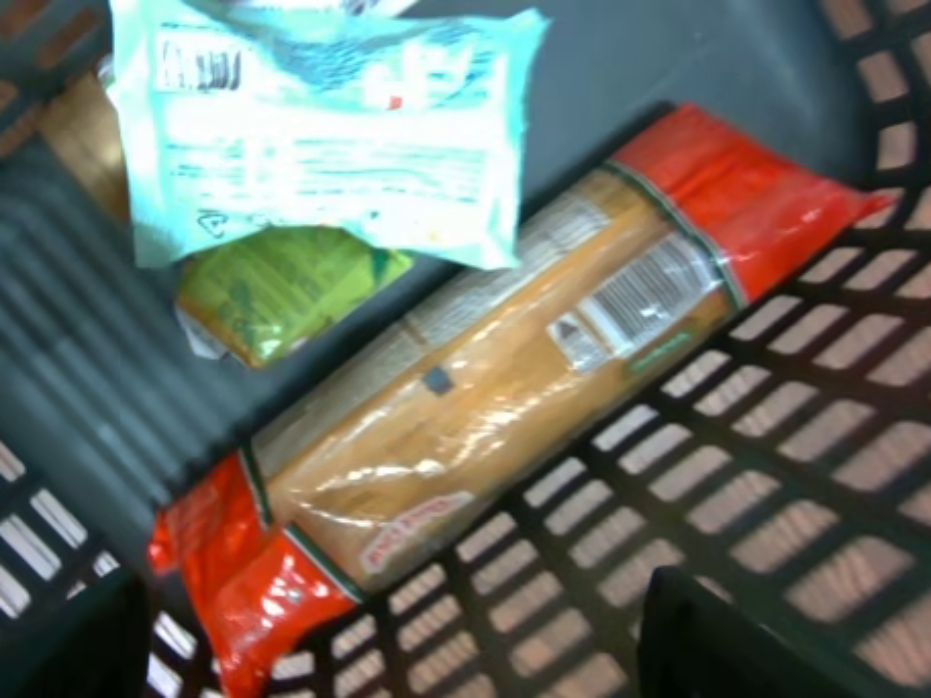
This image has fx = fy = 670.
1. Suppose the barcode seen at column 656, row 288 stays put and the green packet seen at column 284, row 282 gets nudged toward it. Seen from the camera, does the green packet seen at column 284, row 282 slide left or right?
Right.
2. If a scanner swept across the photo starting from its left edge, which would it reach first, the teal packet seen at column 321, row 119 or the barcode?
The teal packet.
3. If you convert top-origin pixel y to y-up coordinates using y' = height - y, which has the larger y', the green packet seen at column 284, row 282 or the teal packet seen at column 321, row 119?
The teal packet.
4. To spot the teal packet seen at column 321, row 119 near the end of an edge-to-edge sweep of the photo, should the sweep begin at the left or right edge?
Right.
